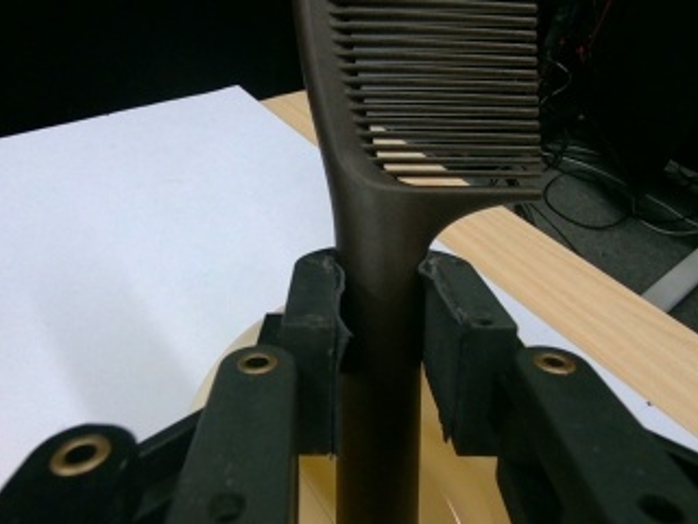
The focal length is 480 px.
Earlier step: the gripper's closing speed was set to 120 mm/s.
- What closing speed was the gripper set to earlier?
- The gripper's closing speed was set to 120 mm/s.
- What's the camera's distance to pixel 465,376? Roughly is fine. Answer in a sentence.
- Measured from the camera, pixel 465,376 is 8 cm away.
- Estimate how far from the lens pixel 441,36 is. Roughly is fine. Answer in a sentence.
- The picture puts pixel 441,36 at a depth of 10 cm.
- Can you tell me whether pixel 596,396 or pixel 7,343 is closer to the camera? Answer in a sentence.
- Comparing pixel 596,396 with pixel 7,343, the nearer to the camera is pixel 596,396.
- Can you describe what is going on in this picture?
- A black gripper with two jaws is closed around the handle of a dark comb, holding it upright with its teeth pointing to the right. Behind it are a large white sheet and a light wooden surface, with something pale and yellowish partly hidden below the gripper. The background is dark, with some loose cables on the floor at the right.
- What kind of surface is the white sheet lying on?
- A light wooden tabletop
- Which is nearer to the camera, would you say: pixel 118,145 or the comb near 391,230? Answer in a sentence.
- Of pixel 118,145 and the comb near 391,230, the shallower in depth is the comb near 391,230.
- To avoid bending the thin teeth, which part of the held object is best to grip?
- Handle
